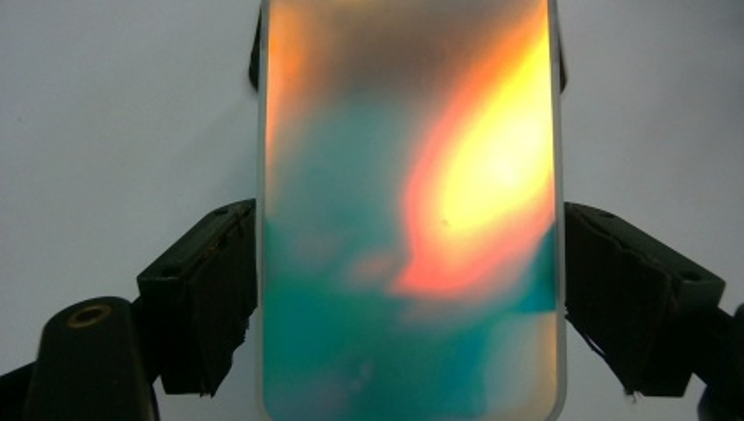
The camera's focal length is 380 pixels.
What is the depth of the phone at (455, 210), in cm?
8.3
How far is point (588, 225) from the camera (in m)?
0.080
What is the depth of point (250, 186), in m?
0.185
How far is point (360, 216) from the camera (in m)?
0.082
